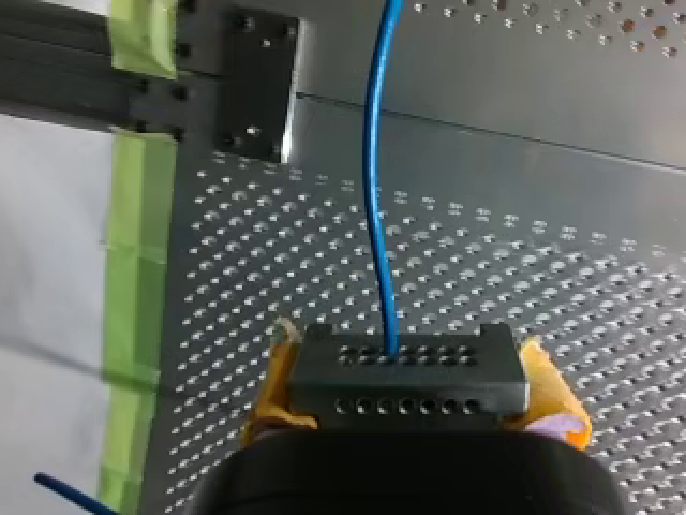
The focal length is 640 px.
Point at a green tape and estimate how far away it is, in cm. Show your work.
Pixel: (138, 215)
Endpoints: (104, 320), (162, 324)
Span in the image = sqrt((162 - 104)**2 + (324 - 320)**2) = 58 px
Actual span ~ 5.0 cm
Distance = focal length * actual span / span in the image = 640 * 5.0 / 58 = 55.2 cm
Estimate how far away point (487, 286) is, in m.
0.465
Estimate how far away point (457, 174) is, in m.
0.448
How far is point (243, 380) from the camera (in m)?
0.524
